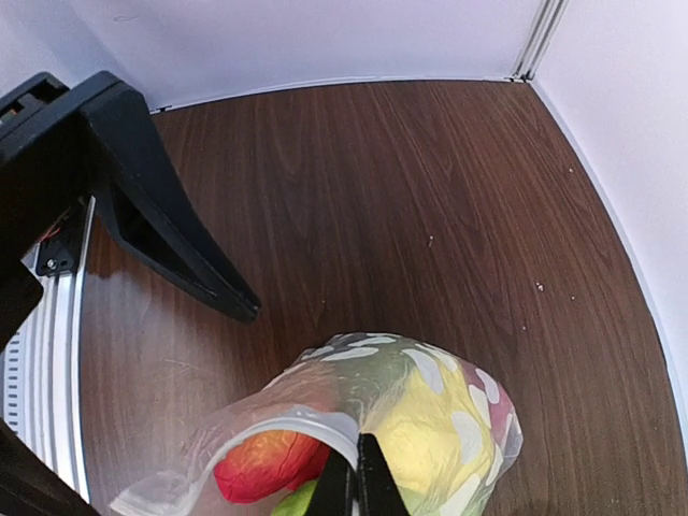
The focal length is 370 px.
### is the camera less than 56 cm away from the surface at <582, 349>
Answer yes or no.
Yes.

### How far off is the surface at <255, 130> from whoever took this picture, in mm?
455 mm.

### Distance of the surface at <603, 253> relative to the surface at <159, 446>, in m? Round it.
Estimated: 0.57 m.

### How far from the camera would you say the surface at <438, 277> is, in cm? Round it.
38 cm or so.

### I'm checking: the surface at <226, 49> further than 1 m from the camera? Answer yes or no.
No.

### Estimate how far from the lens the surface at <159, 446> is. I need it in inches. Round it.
It's roughly 11 in from the lens.

